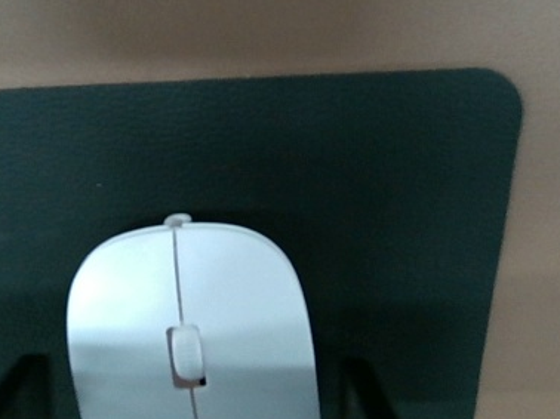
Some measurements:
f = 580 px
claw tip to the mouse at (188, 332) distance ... 0.039 m.
